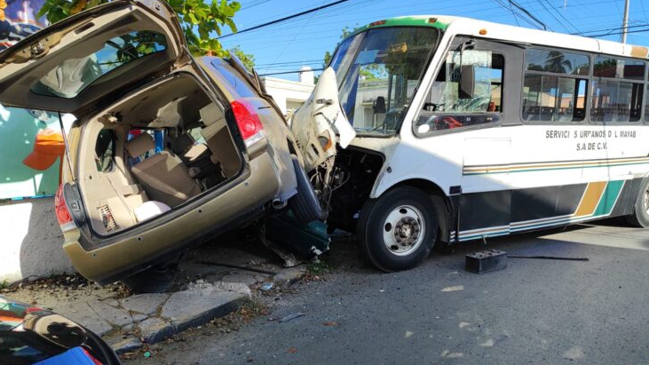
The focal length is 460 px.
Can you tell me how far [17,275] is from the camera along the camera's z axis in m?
5.06

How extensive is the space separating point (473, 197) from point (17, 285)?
17.3ft

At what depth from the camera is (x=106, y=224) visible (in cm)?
437

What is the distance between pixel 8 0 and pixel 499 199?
20.7 feet

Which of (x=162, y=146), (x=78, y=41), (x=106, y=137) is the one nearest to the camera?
(x=78, y=41)

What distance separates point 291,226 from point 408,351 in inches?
89.8

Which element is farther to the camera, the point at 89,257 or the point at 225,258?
the point at 225,258

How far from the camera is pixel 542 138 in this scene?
20.2 ft

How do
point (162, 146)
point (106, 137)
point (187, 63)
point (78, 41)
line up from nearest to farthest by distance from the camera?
point (78, 41)
point (187, 63)
point (106, 137)
point (162, 146)

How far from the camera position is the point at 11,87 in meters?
3.86

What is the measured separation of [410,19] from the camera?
5.56 m

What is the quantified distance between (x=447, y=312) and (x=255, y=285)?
2037mm

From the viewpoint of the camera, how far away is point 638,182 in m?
7.55

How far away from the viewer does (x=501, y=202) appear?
19.5 feet

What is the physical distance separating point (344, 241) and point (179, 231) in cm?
348

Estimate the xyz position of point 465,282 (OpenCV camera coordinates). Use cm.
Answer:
(158, 112, 518)

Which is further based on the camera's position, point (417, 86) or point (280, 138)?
point (417, 86)

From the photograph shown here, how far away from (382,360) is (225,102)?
8.07ft

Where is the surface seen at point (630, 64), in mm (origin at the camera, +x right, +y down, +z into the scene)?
(4866, -1876, 7346)

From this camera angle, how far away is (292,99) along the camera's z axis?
30.2 metres

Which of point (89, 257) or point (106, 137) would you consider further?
point (106, 137)

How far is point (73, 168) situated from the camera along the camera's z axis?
4255 millimetres

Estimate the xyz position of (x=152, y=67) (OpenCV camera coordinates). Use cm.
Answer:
(-159, -106, 430)
